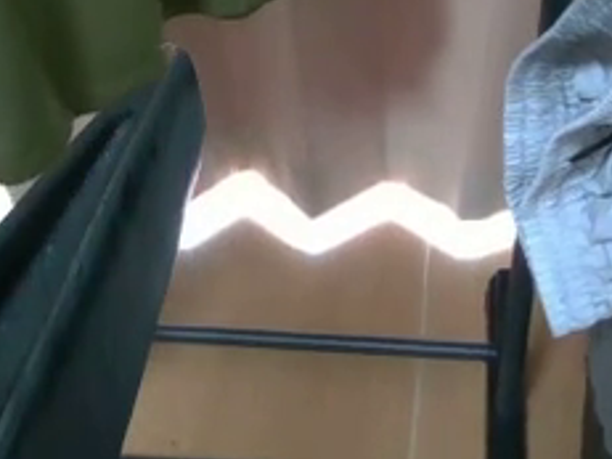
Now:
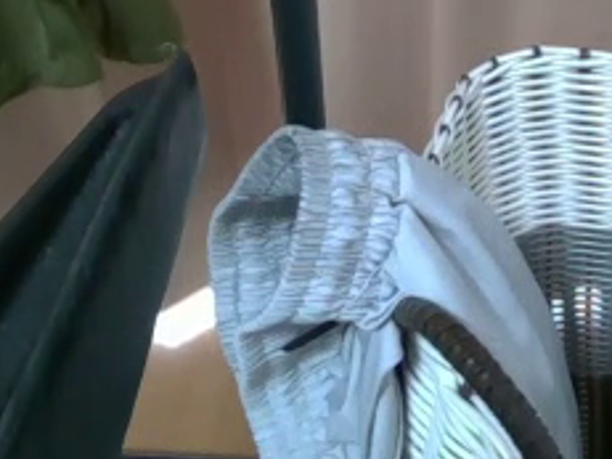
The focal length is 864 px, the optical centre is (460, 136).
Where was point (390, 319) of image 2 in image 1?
out of view
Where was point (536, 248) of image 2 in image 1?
out of view
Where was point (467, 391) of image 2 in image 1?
out of view
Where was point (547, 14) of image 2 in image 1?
out of view
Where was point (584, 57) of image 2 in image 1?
out of view
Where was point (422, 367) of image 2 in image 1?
out of view
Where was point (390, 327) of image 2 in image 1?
out of view
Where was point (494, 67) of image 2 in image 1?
out of view
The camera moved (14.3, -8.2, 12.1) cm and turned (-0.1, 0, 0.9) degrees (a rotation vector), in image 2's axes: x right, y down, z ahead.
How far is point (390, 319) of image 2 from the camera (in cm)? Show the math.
Same point in image 1: out of view, so can't triangulate
Depth by eye ≈ 34.0 cm
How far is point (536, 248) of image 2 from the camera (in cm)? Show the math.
Same point in image 1: out of view, so can't triangulate
Depth by eye ≈ 64.1 cm
